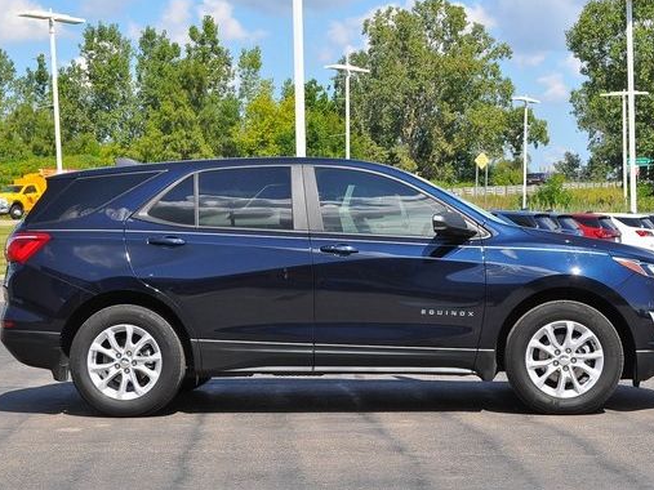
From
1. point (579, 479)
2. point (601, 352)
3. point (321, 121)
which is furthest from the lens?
point (321, 121)

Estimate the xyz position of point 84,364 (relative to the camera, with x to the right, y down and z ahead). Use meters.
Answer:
(-1.69, 0.83, 8.74)

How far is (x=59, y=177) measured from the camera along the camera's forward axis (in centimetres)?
925

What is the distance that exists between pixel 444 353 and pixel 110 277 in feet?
7.83

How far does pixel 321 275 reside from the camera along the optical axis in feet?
28.4

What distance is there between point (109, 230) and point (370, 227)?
1.86m

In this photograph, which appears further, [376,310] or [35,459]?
[376,310]

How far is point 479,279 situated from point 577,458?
186 centimetres

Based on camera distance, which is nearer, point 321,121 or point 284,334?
point 284,334

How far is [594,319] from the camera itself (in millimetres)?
8656

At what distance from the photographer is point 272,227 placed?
8824mm

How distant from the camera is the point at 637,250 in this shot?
8.87 meters

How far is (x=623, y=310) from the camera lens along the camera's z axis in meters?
8.69

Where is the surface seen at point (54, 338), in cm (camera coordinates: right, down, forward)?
(-191, 66, 881)

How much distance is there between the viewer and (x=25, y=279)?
8.92m

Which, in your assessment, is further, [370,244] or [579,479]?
[370,244]

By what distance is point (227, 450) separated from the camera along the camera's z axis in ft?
24.5

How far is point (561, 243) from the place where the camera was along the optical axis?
8767 millimetres

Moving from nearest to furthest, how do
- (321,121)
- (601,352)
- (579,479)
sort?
(579,479) < (601,352) < (321,121)

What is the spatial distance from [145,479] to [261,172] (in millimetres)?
2907

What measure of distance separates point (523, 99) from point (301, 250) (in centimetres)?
6466

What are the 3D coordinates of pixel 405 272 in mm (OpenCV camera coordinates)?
(544, 192, 8644)

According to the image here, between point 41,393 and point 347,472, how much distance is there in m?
4.20
